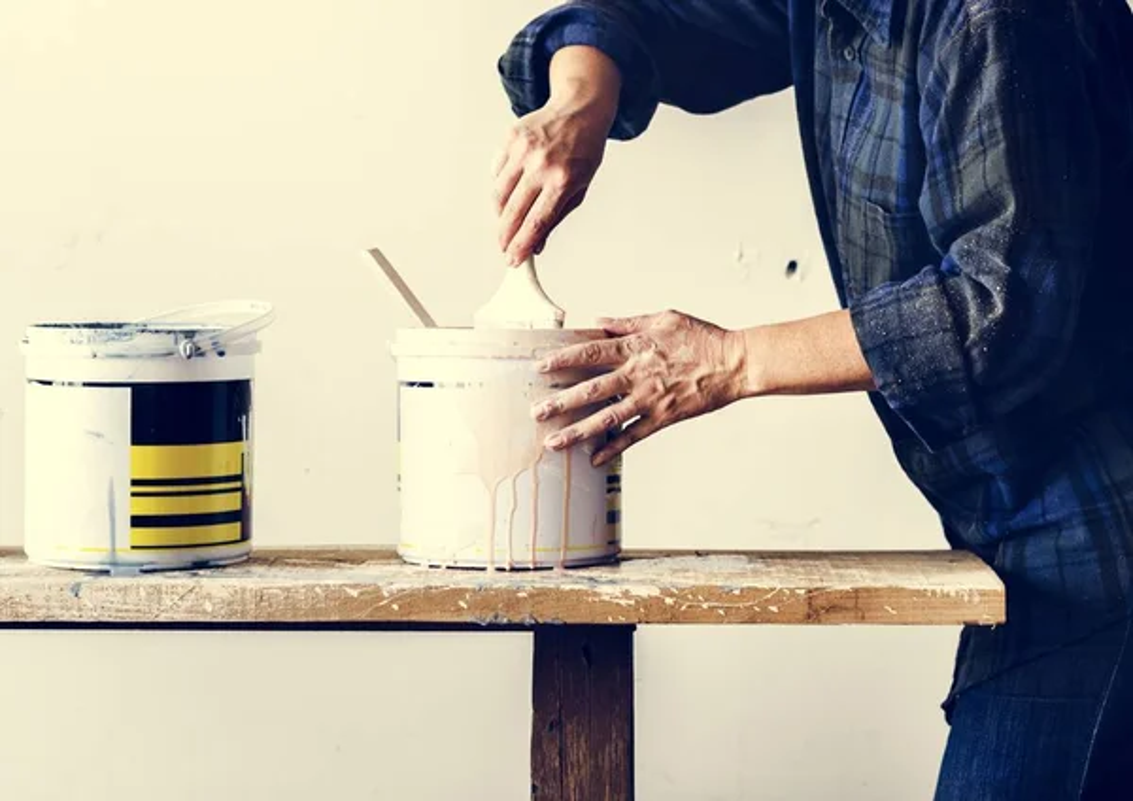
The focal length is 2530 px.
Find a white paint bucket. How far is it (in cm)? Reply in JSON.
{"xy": [142, 439], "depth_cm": 209.9}
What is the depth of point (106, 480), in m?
2.104
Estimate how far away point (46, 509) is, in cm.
213.3
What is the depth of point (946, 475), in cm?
221.4
